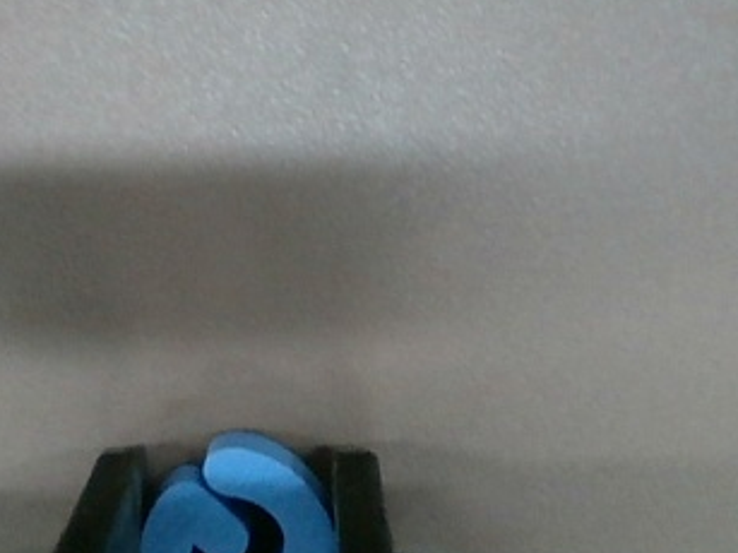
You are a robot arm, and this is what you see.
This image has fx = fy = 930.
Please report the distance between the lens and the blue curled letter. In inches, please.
5.8 inches
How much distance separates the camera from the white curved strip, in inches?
This image doesn't seem to have a white curved strip in it.
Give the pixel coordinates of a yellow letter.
I don't see any yellow letter in this image.
